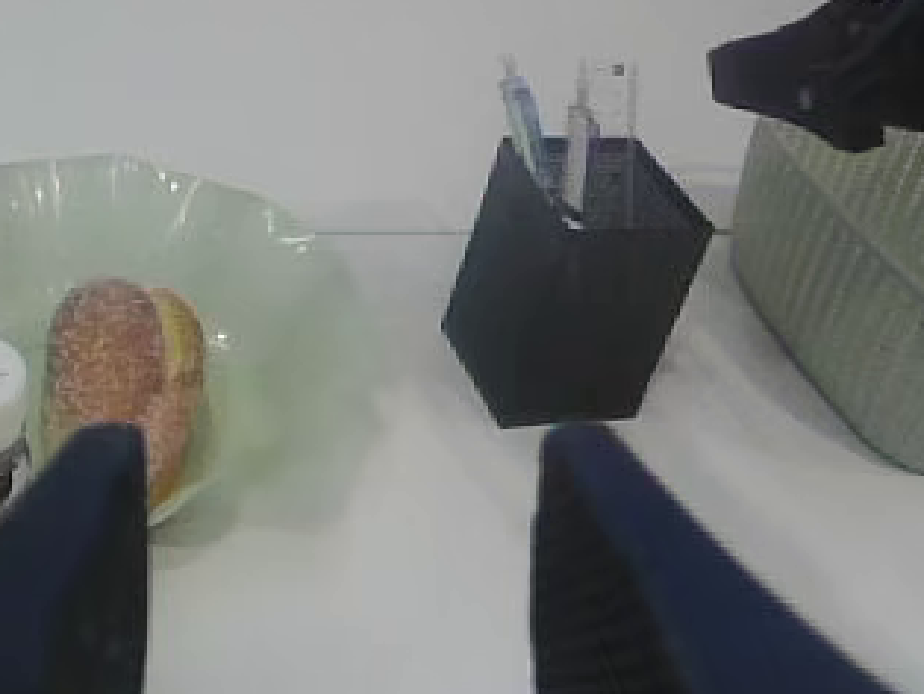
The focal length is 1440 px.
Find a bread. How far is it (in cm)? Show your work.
Pixel: (122, 342)
Opposite edges: (47, 375), (197, 405)
Span in the image = √((197 − 47)² + (405 − 375)²) = 153 px
Real span ≈ 5.7 cm
Depth = focal length × real span ÷ span in the image = 1440 × 5.7 ÷ 153 = 53.6 cm
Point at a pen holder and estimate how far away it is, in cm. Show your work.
Pixel: (560, 313)
Opposite edges: (527, 424), (622, 139)
Span in the image = √((622 − 527)² + (424 − 139)²) = 300 px
Real span ≈ 13.5 cm
Depth = focal length × real span ÷ span in the image = 1440 × 13.5 ÷ 300 = 64.8 cm
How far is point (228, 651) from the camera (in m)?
0.510
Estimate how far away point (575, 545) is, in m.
0.102
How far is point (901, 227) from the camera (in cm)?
81.7
